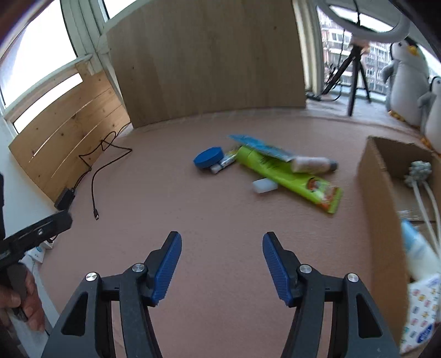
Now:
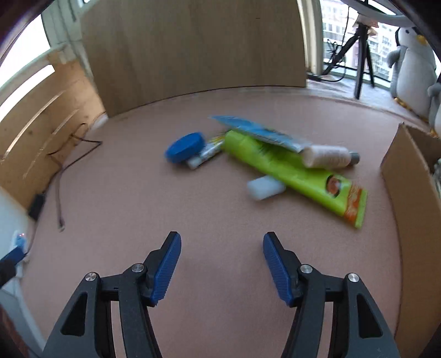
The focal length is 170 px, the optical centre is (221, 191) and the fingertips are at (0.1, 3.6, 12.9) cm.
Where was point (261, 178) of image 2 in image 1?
[261, 179]
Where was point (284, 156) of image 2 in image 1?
[278, 165]
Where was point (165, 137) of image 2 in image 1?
[191, 148]
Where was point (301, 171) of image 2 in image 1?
[289, 175]
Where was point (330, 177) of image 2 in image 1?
[311, 179]
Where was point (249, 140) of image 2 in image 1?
[254, 154]
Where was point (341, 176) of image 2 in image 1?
[320, 178]
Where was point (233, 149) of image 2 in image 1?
[243, 159]
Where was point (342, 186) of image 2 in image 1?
[320, 185]
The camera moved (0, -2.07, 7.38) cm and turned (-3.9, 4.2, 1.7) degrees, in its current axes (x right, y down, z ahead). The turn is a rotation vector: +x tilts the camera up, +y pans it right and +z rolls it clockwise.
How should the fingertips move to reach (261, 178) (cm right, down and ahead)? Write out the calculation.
Match in image 1: (261, 179)
Lens distortion: small
With the camera's turn undone = (261, 179) rotated by (3.9, -4.2, -1.7) degrees = (248, 167)
Shift in x = 248 - 261 = -13 px
Pixels from centre = 248 - 221 = 27 px
Depth = (focal length * move right - pixels from centre * move ahead) / shift = (170 * 0 - 27 * 7.38) / (-13) = (0 - 199.26) / (-13) = -199.26 / (-13) = 15.3 cm
Right of the camera = (x - centre x) * depth / focal length = (261 - 221) * 15.3 / 170 = 3.6 cm
Down from the camera = (y - centre y) * depth / focal length = (178 - 191) * 15.3 / 170 = -1.2 cm
Offset = (right, down, depth) - fingertips = (3.6, -1.2, 15.3) - (0.1, 3.6, 12.9) = (3.5, -4.8, 2.4) cm
Would closing now pinch that exact spot? no
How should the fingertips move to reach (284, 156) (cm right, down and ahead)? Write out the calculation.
Match in image 1: (278, 165)
Lens distortion: small
With the camera's turn undone = (278, 165) rotated by (3.9, -4.2, -1.7) degrees = (264, 152)
Shift in x = 264 - 284 = -20 px
Pixels from centre = 264 - 221 = 43 px
Depth = (focal length * move right - pixels from centre * move ahead) / shift = (170 * 0 - 43 * 7.38) / (-20) = (0 - 317.34) / (-20) = -317.34 / (-20) = 15.9 cm
Right of the camera ~ 6.2 cm
Down from the camera ~ -3.4 cm
Offset = (right, down, depth) - fingertips = (6.2, -3.4, 15.9) - (0.1, 3.6, 12.9) = (6.1, -7.0, 3.0) cm
Would closing now pinch that exact spot? no
